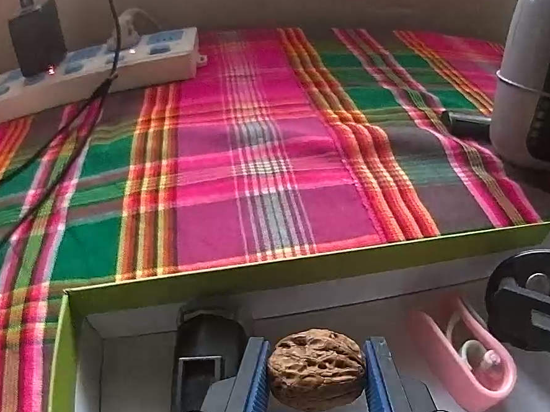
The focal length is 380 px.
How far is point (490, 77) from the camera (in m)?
0.34
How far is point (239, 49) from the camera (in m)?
0.34
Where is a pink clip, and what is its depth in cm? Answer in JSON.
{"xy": [479, 388], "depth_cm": 11.9}
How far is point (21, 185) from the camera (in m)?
0.20
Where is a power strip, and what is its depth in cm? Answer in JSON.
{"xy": [159, 57], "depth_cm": 26.5}
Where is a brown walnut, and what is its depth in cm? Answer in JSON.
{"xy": [314, 368], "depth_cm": 10.6}
